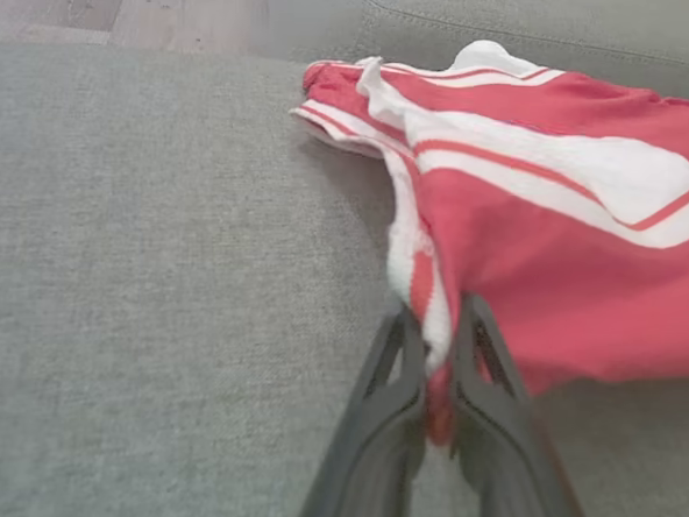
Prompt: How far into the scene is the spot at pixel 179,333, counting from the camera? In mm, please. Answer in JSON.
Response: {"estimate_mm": 152}

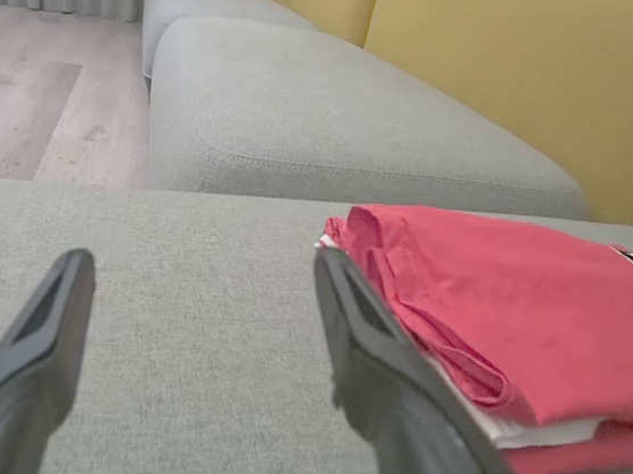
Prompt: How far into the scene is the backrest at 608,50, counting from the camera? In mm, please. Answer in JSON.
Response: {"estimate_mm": 862}

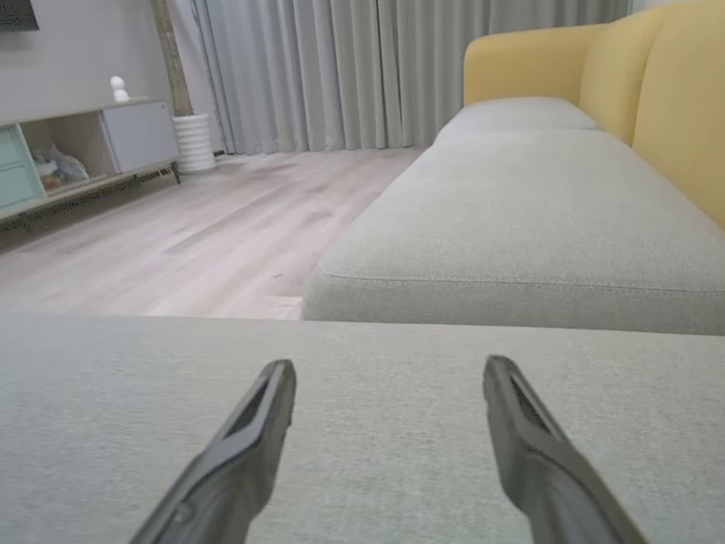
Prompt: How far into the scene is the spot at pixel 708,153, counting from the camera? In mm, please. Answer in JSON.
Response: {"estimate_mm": 762}

